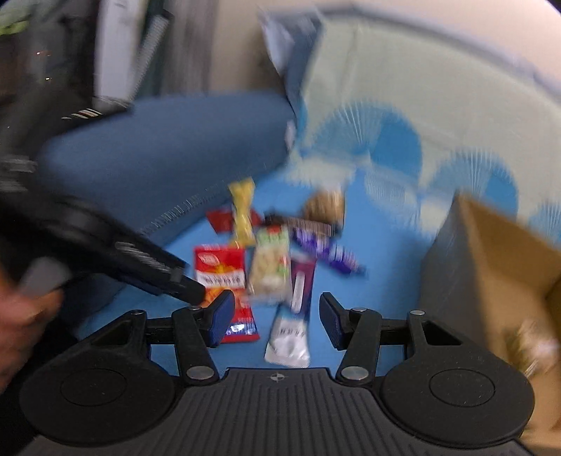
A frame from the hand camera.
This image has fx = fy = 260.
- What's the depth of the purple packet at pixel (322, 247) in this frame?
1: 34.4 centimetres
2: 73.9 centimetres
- 1
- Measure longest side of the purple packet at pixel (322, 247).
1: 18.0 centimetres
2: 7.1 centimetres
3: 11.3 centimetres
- 3
